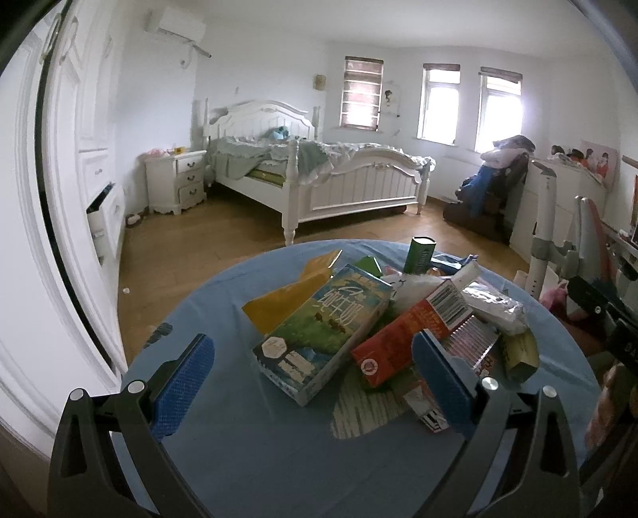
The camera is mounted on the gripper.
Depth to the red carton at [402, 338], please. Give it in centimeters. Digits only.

15.5

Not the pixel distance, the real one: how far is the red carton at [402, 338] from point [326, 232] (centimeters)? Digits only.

185.5

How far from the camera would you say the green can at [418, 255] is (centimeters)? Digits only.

25.4

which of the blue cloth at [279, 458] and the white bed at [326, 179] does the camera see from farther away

white bed

